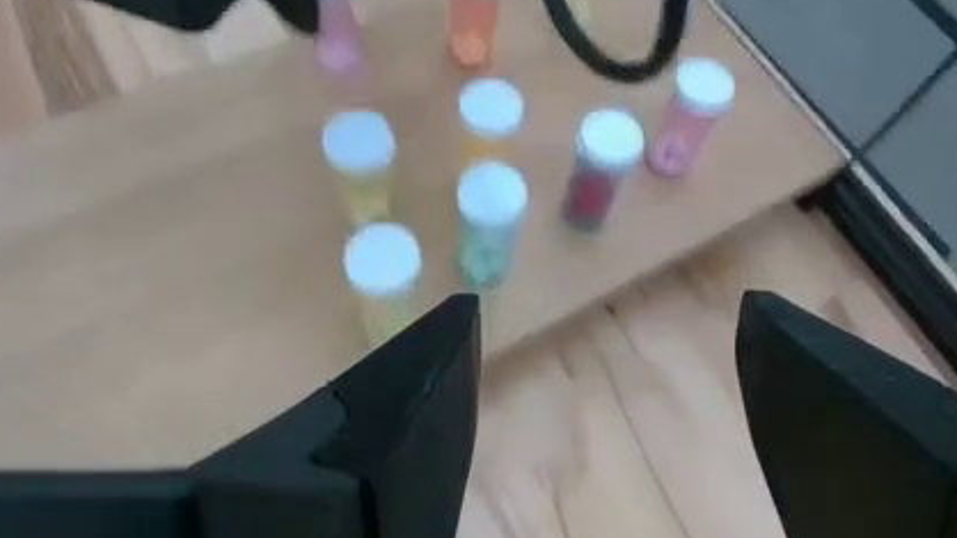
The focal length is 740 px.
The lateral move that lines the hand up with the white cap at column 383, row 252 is 6.8cm left.
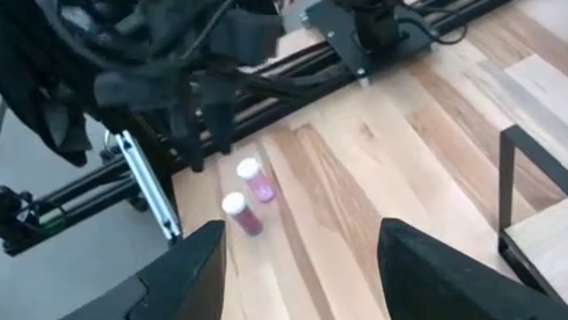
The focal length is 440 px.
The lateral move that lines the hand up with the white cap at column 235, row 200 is 4.5cm left.
